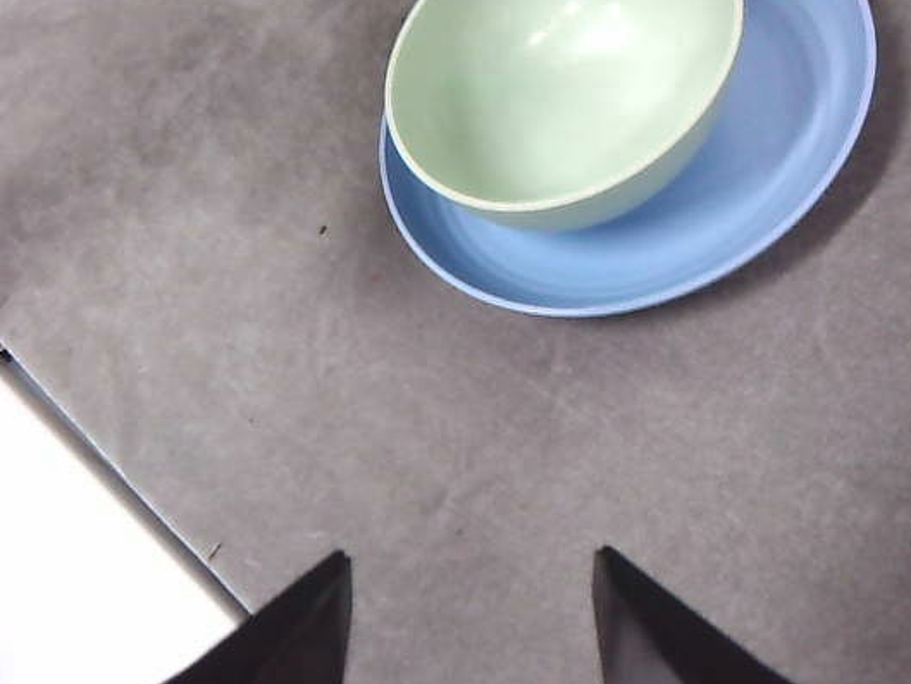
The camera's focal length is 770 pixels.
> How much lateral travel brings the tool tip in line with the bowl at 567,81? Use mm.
right: 44 mm
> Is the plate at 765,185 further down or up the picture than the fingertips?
up
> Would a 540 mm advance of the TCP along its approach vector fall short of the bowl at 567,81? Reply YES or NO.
NO
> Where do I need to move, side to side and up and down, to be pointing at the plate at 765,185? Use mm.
right: 112 mm and up: 37 mm
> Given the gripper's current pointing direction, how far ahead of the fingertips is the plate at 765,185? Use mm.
199 mm
